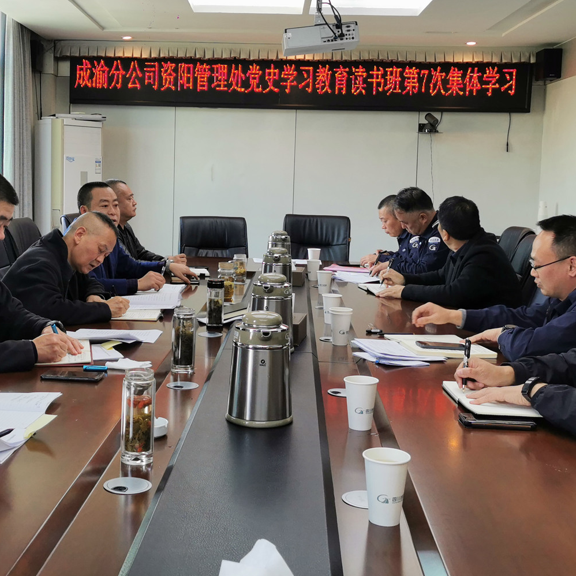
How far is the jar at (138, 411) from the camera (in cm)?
176.1
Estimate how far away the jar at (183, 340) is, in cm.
254.2
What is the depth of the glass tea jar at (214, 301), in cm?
333.6
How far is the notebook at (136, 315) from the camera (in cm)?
368.7
